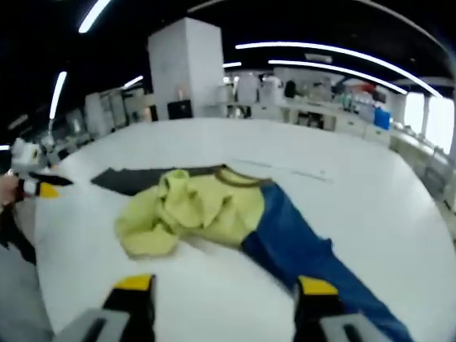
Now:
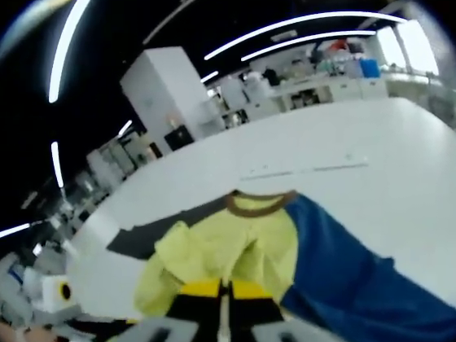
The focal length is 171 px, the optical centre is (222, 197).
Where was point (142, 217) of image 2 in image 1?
[132, 164]
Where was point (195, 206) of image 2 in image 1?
[185, 167]
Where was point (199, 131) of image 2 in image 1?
[201, 110]
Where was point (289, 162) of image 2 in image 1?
[273, 160]
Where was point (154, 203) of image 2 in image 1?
[146, 156]
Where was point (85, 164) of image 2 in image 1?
[82, 103]
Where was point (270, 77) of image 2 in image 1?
[287, 88]
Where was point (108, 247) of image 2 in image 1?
[92, 180]
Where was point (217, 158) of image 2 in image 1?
[213, 137]
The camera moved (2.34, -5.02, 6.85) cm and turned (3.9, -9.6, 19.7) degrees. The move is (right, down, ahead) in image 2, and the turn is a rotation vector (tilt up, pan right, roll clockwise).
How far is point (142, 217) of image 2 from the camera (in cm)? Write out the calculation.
Match in image 1: (132, 164)
Lens distortion: too large to triangulate
Depth: about 52.3 cm
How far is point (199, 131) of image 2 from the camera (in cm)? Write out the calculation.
Match in image 1: (201, 110)
Lens distortion: too large to triangulate
Depth: about 268.8 cm
